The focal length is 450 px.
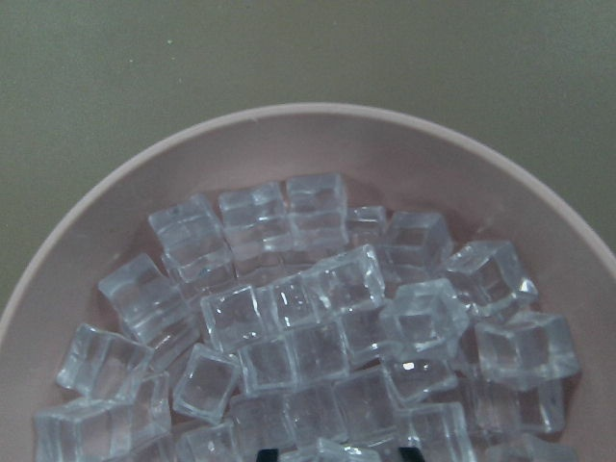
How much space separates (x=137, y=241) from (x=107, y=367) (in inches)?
1.80

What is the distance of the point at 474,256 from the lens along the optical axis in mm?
161

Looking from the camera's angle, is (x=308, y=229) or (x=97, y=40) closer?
(x=308, y=229)

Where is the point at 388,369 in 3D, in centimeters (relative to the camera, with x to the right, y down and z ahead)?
(3.0, 5.1, 16.7)

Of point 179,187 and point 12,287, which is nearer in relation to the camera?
point 179,187

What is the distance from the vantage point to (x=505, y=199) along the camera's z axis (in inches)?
5.40

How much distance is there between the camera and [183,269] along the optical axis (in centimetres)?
17.1

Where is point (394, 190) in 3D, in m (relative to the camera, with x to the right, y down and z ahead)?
(0.032, -0.016, 0.167)

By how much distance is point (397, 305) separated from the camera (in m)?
0.17

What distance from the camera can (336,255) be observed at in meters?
0.17

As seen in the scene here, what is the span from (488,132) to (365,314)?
123 millimetres

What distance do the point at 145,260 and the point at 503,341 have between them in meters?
0.13

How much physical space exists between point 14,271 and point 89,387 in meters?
0.14

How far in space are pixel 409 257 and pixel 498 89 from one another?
119 millimetres

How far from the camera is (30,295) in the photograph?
0.14 metres

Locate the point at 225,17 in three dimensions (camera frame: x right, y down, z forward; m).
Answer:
(-0.048, -0.124, 0.257)

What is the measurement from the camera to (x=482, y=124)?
8.99 inches

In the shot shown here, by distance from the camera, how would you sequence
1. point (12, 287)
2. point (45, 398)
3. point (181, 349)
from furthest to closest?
point (12, 287)
point (181, 349)
point (45, 398)

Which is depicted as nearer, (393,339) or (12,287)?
(393,339)

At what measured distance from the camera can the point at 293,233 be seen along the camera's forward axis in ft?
0.57

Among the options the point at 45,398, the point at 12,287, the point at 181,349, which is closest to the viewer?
the point at 45,398

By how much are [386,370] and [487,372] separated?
0.04 meters

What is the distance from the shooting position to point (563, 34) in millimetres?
230
